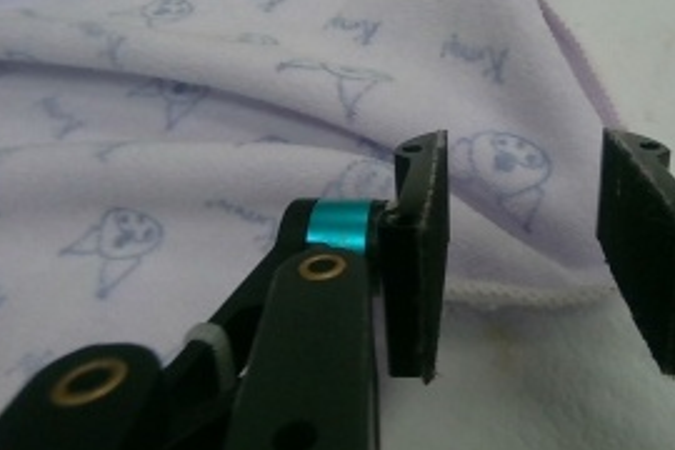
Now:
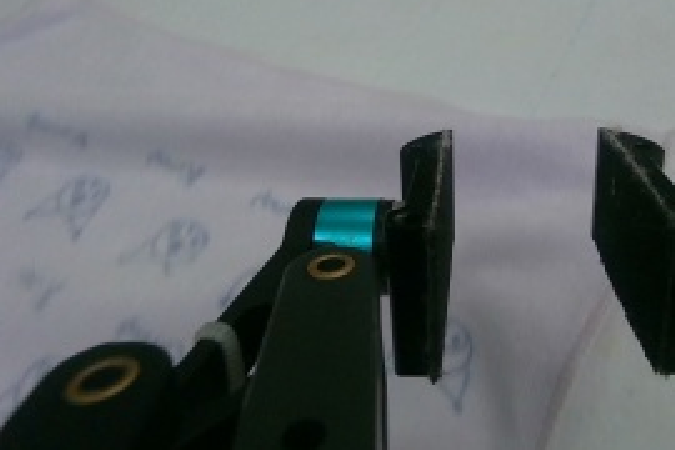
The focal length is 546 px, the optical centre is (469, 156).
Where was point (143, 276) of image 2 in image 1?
[235, 17]
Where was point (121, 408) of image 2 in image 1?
on the gripper
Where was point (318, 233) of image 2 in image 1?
on the gripper
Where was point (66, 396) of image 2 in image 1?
on the gripper
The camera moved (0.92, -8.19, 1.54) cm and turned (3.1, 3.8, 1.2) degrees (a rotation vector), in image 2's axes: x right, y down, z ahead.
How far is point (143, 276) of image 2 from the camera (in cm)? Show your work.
Match in image 1: (235, 17)
Lens distortion: small
Without the rotation = (235, 17) rotated by (-3.1, -3.8, -1.2) degrees = (191, 50)
Parallax in y = 50 - 276 = -226 px
Pixels from centre = 50 - 156 = -106 px
Depth = (focal length * move down - pixels from centre * move ahead) / parallax = (546 * (-8.19) - (-106) * 1.54) / (-226) = (-4471.74 - (-163.24)) / (-226) = -4308.5 / (-226) = 19.1 cm
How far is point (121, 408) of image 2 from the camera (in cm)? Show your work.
Match in image 1: it moves with the camera, so can't triangulate
Estimated depth ~ 4.9 cm
